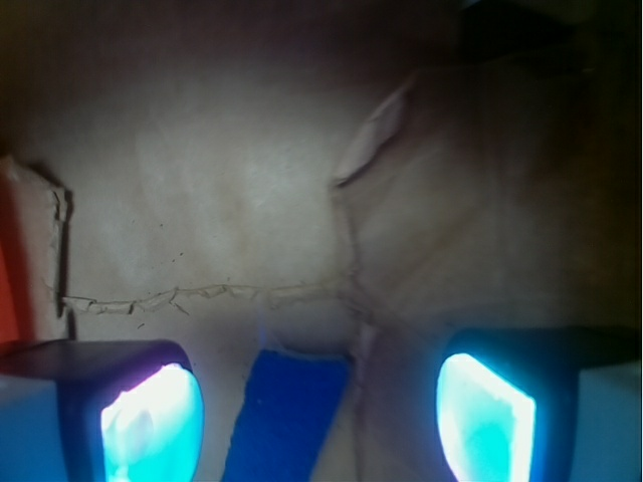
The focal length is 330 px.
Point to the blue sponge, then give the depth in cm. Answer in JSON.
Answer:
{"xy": [287, 417], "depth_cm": 10.3}

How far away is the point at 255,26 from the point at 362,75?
3.6cm

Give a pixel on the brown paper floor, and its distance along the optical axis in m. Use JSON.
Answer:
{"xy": [231, 181], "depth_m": 0.112}

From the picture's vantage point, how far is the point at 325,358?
0.115m

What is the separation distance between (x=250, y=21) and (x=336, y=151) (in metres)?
0.048

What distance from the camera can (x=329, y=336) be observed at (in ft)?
0.375

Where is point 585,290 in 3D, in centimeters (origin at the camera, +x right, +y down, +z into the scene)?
(9.0, 1.4, 10.0)

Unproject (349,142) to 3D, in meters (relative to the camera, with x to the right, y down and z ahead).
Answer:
(0.014, -0.034, 0.107)

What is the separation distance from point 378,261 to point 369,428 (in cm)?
6.0

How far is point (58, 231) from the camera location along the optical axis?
114 mm

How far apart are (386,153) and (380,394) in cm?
8.1

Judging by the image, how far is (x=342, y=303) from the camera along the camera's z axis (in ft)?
0.370

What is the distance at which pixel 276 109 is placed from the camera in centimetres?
10.7

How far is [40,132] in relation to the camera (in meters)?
0.111

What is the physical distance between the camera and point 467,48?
3.68 inches

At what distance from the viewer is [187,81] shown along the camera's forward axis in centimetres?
10.6
